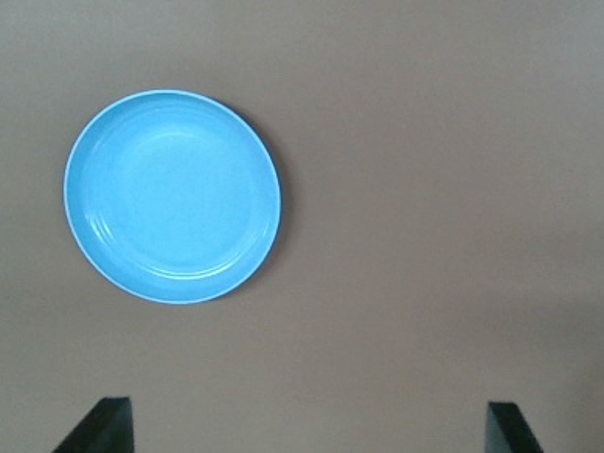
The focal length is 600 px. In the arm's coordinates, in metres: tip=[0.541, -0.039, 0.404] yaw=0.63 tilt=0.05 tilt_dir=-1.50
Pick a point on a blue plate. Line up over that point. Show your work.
Blue plate: at (173, 196)
Going straight down, the gripper lands at: (350, 192)
Error right in the image ≈ -0.166 m
Error up in the image ≈ -0.002 m
Image right, in the arm's axes = (cos(yaw), sin(yaw)) = (cos(0.63), sin(0.63)) = (0.808, 0.589)
Image up, in the arm's axes = (-sin(yaw), cos(yaw)) = (-0.589, 0.808)
Move = error right · image right + error up · image up = -0.166 · (0.808, 0.589) + (-0.002) · (-0.589, 0.808) = (-0.133, -0.099) m
Target = tip + move = (0.541, -0.039) + (-0.133, -0.099) = (0.408, -0.138) m
Length of the move = √((-0.133)² + (-0.099)²) = 0.166 m
Already lined up (within 0.02 m)? 0.166 ≥ 0.02, so no
